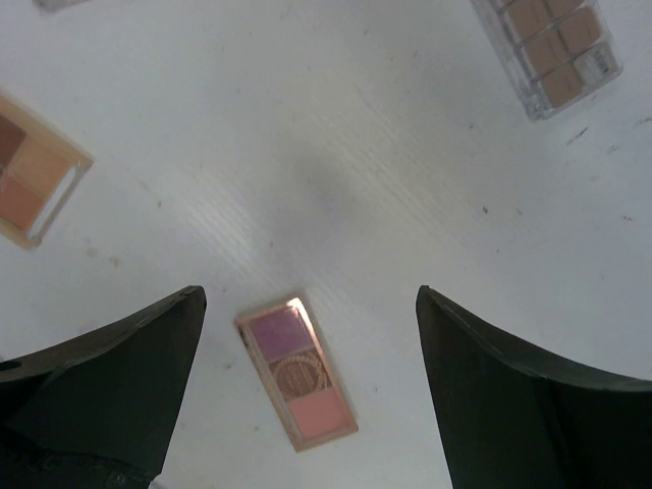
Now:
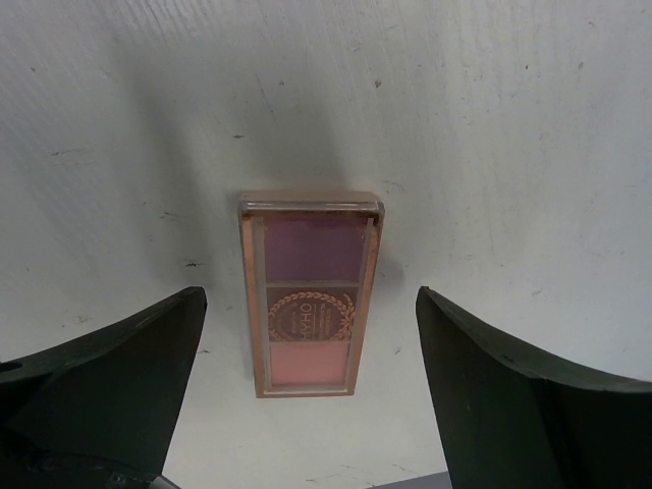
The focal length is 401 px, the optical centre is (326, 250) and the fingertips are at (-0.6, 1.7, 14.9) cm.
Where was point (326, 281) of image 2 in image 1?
[296, 349]
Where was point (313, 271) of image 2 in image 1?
[284, 343]
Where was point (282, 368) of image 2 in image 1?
[300, 420]
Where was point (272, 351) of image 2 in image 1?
[288, 409]
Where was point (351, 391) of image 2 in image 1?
[356, 428]
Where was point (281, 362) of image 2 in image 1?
[297, 415]
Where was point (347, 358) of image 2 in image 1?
[339, 401]
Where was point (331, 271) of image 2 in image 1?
[293, 340]
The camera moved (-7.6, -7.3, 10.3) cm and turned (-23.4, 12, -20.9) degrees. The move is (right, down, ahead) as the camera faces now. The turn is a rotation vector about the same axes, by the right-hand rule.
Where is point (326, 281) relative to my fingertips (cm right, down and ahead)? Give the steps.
In image 1: (296, 349)
Lens distortion: small
Without the rotation = (296, 349) rotated by (23.4, -12, 20.9) degrees = (206, 152)
Parallax in y = 152 - 281 = -129 px
Pixels from centre = 152 - 250 = -98 px
Depth = (focal length * move down - pixels from centre * move ahead) / parallax = (401 * (-7.3) - (-98) * 10.3) / (-129) = (-2927.3 - (-1009.4)) / (-129) = -1917.9 / (-129) = 14.9 cm
Right of the camera = (x - centre x) * depth / focal length = (326 - 326) * 14.9 / 401 = 0.0 cm
Down from the camera = (y - centre y) * depth / focal length = (281 - 250) * 14.9 / 401 = 1.2 cm
From the fingertips = (right, down, depth) - fingertips = (0.0, 1.2, 14.9) - (-0.6, 1.7, 14.9) = (0.6, -0.5, 0.0) cm
Would closing now pinch that exact spot? yes
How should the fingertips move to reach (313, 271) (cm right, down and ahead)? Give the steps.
In image 1: (284, 343)
Lens distortion: small
Without the rotation = (284, 343) rotated by (23.4, -12, 20.9) degrees = (195, 142)
Parallax in y = 142 - 271 = -129 px
Pixels from centre = 142 - 250 = -108 px
Depth = (focal length * move down - pixels from centre * move ahead) / parallax = (401 * (-7.3) - (-108) * 10.3) / (-129) = (-2927.3 - (-1112.4)) / (-129) = -1814.9 / (-129) = 14.1 cm
Right of the camera = (x - centre x) * depth / focal length = (313 - 326) * 14.1 / 401 = -0.5 cm
Down from the camera = (y - centre y) * depth / focal length = (271 - 250) * 14.1 / 401 = 0.7 cm
From the fingertips = (right, down, depth) - fingertips = (-0.5, 0.7, 14.1) - (-0.6, 1.7, 14.9) = (0.1, -1.0, -0.8) cm
Would closing now pinch that exact spot? maybe
